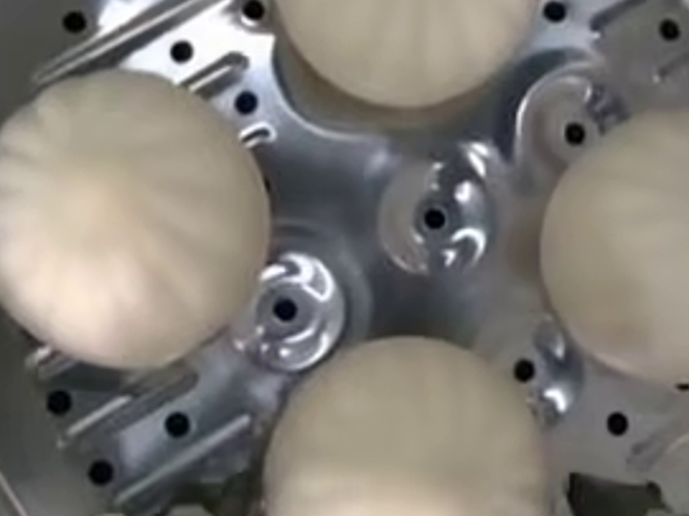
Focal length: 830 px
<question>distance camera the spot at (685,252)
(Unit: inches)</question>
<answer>8.0in.</answer>
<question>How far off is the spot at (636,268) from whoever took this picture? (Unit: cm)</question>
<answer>Close to 20.9cm.</answer>
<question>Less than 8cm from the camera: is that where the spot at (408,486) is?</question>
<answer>no</answer>
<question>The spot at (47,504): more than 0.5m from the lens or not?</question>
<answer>no</answer>
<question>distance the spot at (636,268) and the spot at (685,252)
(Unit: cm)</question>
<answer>I get 1.2cm.</answer>
